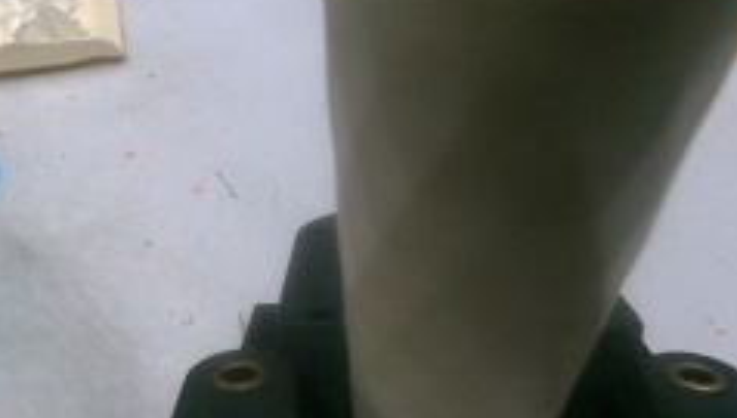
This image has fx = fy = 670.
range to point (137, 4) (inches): 16.6
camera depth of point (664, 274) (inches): 11.3
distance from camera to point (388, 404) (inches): 2.8
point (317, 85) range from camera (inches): 14.6
